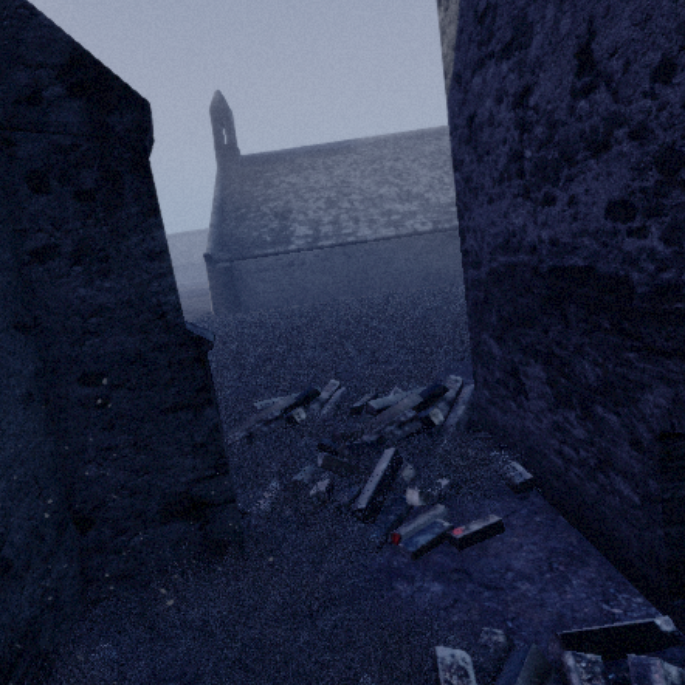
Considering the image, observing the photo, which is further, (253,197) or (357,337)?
(253,197)

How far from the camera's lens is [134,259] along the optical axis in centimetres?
360

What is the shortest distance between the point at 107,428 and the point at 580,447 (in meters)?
3.89

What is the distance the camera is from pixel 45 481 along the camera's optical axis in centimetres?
341

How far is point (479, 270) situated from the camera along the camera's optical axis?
239 inches

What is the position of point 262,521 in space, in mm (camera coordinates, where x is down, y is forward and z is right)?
(1657, 4725, -772)

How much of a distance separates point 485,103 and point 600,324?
2.66 meters

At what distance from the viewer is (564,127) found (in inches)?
147

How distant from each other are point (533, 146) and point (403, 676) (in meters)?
3.96

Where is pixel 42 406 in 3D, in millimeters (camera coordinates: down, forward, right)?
(459, 3448, -2191)

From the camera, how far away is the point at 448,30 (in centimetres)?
579

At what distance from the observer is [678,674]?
9.52ft

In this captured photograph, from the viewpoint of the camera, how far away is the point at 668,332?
3163 millimetres

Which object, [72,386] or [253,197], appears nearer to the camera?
[72,386]

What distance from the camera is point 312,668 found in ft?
10.0

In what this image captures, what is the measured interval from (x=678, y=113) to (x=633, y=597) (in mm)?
3341

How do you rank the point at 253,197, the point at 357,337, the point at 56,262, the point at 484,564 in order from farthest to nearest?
1. the point at 253,197
2. the point at 357,337
3. the point at 484,564
4. the point at 56,262

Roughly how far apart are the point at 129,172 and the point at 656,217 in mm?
3488

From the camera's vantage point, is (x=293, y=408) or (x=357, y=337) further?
(x=357, y=337)

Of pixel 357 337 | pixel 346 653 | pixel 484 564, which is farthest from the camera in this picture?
pixel 357 337

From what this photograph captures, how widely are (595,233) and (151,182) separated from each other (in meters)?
3.25

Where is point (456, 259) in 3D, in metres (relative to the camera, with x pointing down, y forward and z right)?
(-4.36, 25.84, 5.70)

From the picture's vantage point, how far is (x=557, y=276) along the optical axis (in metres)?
4.27
